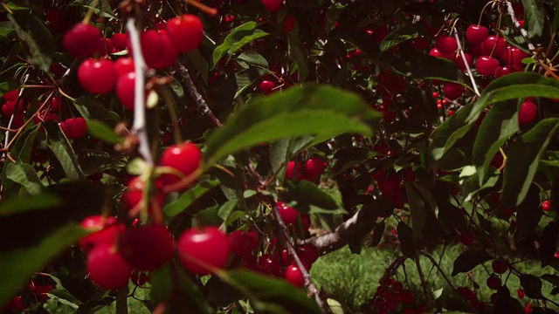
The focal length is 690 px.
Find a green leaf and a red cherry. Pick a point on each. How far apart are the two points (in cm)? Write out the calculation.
Green leaf: pixel (291, 119), depth ≈ 27.1 cm
Red cherry: pixel (147, 247), depth ≈ 28.7 cm
Gap in the image plane ≈ 7.9 cm
Depth gap = 28.7 − 27.1 = 1.6 cm
Distance = √(gap in the image plane² + depth gap²) = √(7.9² + 1.6²) = 8.1 cm
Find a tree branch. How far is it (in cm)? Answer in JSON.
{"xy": [196, 94], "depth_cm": 47.1}
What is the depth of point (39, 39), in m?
0.473
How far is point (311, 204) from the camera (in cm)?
42.5
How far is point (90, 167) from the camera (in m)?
0.535
